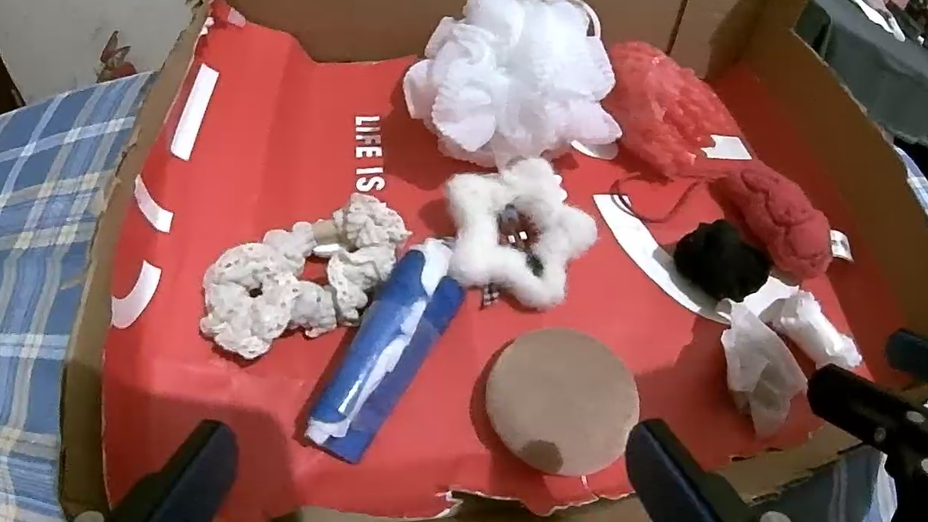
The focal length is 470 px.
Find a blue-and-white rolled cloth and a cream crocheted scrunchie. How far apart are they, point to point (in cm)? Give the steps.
Blue-and-white rolled cloth: at (387, 359), depth ≈ 14.8 cm
Cream crocheted scrunchie: at (291, 284), depth ≈ 14.4 cm
Difference in the image plane ≈ 3.8 cm
Depth difference = 14.8 - 14.4 = 0.4 cm
Total distance = √(difference in the image plane² + depth difference²) = √(3.8² + 0.4²) = 3.8 cm
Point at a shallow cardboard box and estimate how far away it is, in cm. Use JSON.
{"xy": [82, 338], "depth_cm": 10.1}
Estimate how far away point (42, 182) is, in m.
0.215
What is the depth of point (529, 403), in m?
0.150
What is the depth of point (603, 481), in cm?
13.9
